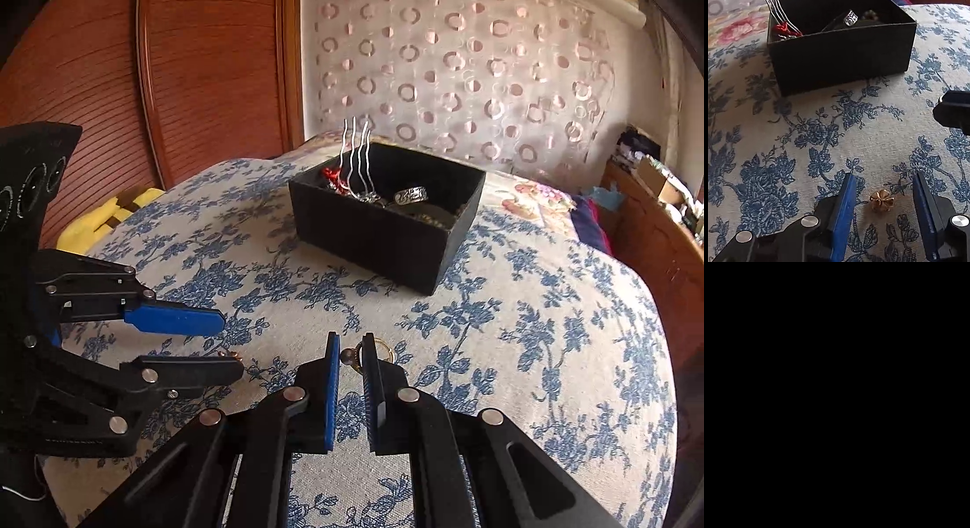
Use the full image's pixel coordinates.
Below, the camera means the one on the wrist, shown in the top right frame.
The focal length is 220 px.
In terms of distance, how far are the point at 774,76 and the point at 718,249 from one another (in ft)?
0.547

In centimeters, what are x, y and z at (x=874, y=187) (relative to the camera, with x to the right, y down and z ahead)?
(2.3, 3.7, 14.1)

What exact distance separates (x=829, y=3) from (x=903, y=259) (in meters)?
0.272

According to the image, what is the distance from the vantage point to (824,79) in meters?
0.194

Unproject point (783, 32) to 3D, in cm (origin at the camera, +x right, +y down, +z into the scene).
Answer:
(-5.4, -8.7, 18.4)

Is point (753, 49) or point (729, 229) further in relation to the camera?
point (753, 49)

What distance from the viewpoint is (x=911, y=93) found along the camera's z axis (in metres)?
0.192

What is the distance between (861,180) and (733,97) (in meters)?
0.151

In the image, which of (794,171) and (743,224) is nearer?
(743,224)

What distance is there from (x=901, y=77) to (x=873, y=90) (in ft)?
0.115

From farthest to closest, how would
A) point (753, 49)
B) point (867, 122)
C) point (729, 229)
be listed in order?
point (753, 49) → point (867, 122) → point (729, 229)

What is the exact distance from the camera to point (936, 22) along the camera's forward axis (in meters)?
0.285

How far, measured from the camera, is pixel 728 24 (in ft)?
3.262

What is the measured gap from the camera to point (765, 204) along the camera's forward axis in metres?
0.139

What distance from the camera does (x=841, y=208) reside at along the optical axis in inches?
3.53

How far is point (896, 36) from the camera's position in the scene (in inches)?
6.83

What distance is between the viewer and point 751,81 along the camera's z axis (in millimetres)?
218
